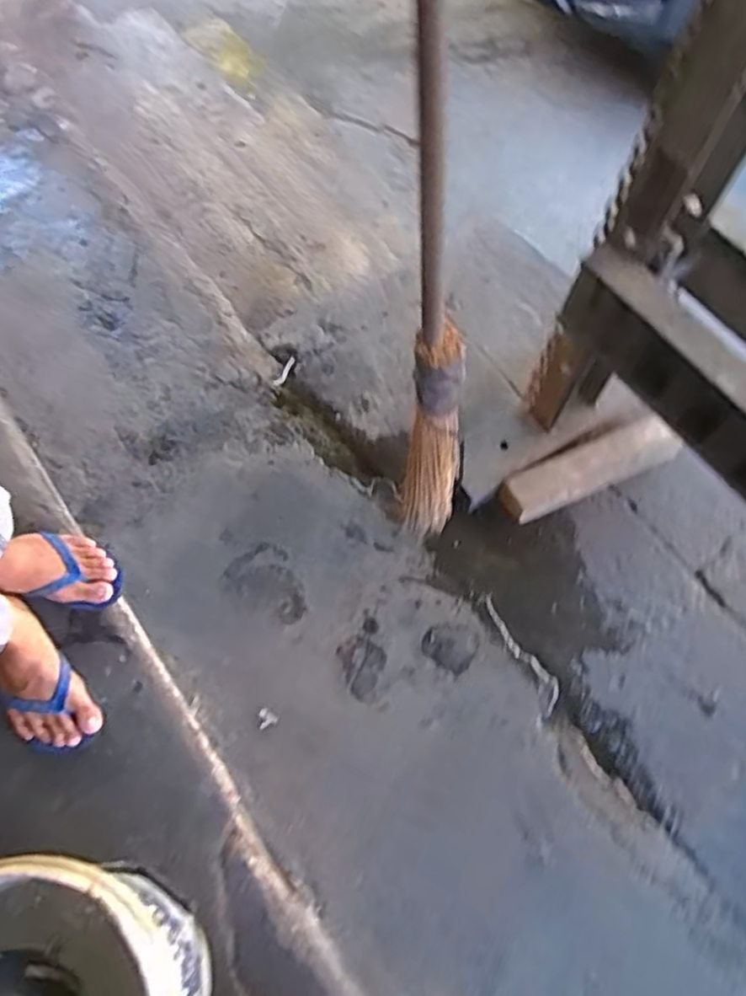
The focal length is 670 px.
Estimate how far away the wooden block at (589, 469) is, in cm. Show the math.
Edge pixels: (502, 507), (674, 431)
Physical size ~ 35.7 cm
Size in the image = sqrt((674 - 502)**2 + (507 - 431)**2) = 188 px
Distance from the camera = focal length * physical size / size in the image = 670 * 35.7 / 188 = 127.2 cm
